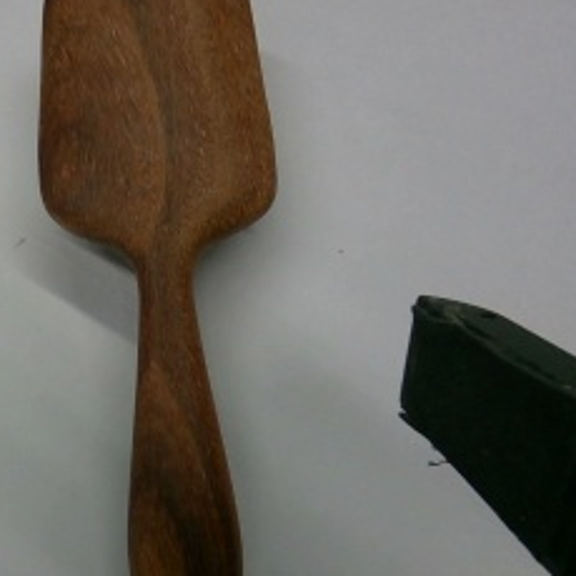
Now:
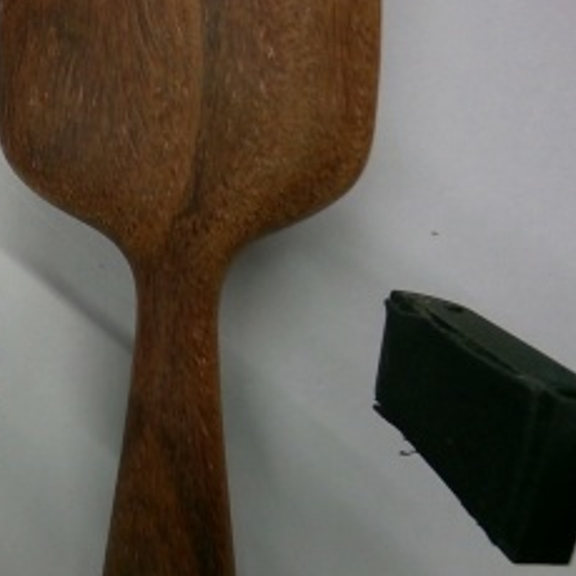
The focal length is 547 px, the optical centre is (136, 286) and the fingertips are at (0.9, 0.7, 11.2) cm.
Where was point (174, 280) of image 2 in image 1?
[160, 264]
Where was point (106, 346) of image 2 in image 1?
[118, 344]
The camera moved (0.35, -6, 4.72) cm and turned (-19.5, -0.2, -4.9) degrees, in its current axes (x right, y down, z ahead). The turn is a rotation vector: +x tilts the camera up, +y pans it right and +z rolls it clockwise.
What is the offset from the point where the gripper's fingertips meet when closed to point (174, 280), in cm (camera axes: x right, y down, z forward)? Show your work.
Match in image 1: (160, 264)
Lens distortion: small
Without the rotation = (160, 264) rotated by (19.5, 0.2, 4.9) degrees = (174, 70)
Parallax in y = 70 - 280 = -210 px
Pixels from centre = 70 - 286 = -216 px
Depth = (focal length * move down - pixels from centre * move ahead) / parallax = (547 * (-6) - (-216) * 4.72) / (-210) = (-3282 - (-1019.52)) / (-210) = -2262.48 / (-210) = 10.8 cm
Right of the camera = (x - centre x) * depth / focal length = (174 - 136) * 10.8 / 547 = 0.8 cm
Down from the camera = (y - centre y) * depth / focal length = (280 - 286) * 10.8 / 547 = -0.1 cm
From the fingertips = (right, down, depth) - fingertips = (0.8, -0.1, 10.8) - (0.9, 0.7, 11.2) = (-0.1, -0.8, -0.4) cm
Is that point where the fingertips would close? yes
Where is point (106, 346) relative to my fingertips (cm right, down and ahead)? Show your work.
Match in image 1: (118, 344)
Lens distortion: small
Without the rotation = (118, 344) rotated by (19.5, 0.2, 4.9) degrees = (123, 154)
Parallax in y = 154 - 346 = -192 px
Pixels from centre = 154 - 286 = -132 px
Depth = (focal length * move down - pixels from centre * move ahead) / parallax = (547 * (-6) - (-132) * 4.72) / (-192) = (-3282 - (-623.04)) / (-192) = -2658.96 / (-192) = 13.8 cm
Right of the camera = (x - centre x) * depth / focal length = (106 - 136) * 13.8 / 547 = -0.8 cm
Down from the camera = (y - centre y) * depth / focal length = (346 - 286) * 13.8 / 547 = 1.5 cm
From the fingertips = (right, down, depth) - fingertips = (-0.8, 1.5, 13.8) - (0.9, 0.7, 11.2) = (-1.7, 0.8, 2.6) cm
Is that point where the fingertips would close? no
